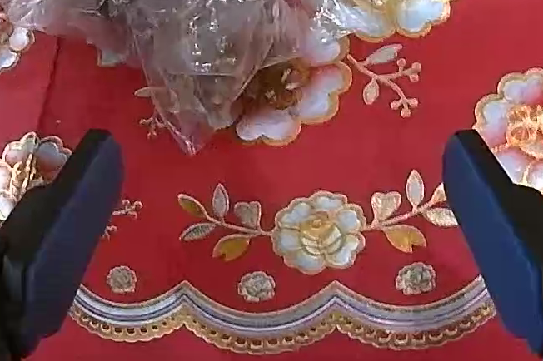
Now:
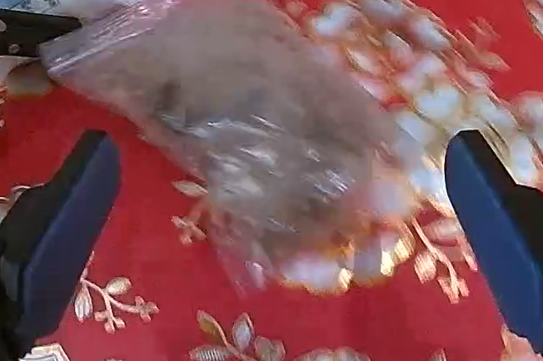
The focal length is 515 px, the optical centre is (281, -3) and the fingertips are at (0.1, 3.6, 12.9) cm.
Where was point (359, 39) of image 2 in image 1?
out of view
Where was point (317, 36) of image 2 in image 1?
out of view
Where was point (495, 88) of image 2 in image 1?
out of view
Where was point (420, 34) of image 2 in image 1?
out of view
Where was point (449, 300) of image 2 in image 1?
[402, 116]
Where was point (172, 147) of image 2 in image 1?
[126, 59]
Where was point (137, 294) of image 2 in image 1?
[123, 197]
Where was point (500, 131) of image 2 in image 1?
out of view
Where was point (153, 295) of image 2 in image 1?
[137, 194]
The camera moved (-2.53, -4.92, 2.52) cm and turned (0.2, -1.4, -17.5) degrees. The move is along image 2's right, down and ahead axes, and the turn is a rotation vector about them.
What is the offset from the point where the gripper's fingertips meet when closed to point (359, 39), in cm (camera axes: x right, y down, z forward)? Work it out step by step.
Match in image 1: out of view, so can't triangulate
Depth by eye ≈ 21.7 cm
Right of the camera = (x - centre x) · depth / focal length = (359 - 281) · 21.7 / 515 = 3.3 cm
Down from the camera = (y - centre y) · depth / focal length = (39 - (-3)) · 21.7 / 515 = 1.8 cm
Offset = (right, down, depth) - fingertips = (3.3, 1.8, 21.7) - (0.1, 3.6, 12.9) = (3.2, -1.8, 8.8) cm
Would the fingertips close on that exact spot? no
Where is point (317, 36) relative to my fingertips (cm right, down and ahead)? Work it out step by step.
Match in image 1: out of view, so can't triangulate
Depth by eye ≈ 21.9 cm
Right of the camera = (x - centre x) · depth / focal length = (317 - 281) · 21.9 / 515 = 1.5 cm
Down from the camera = (y - centre y) · depth / focal length = (36 - (-3)) · 21.9 / 515 = 1.7 cm
Offset = (right, down, depth) - fingertips = (1.5, 1.7, 21.9) - (0.1, 3.6, 12.9) = (1.4, -1.9, 9.0) cm
Would the fingertips close on that exact spot? no
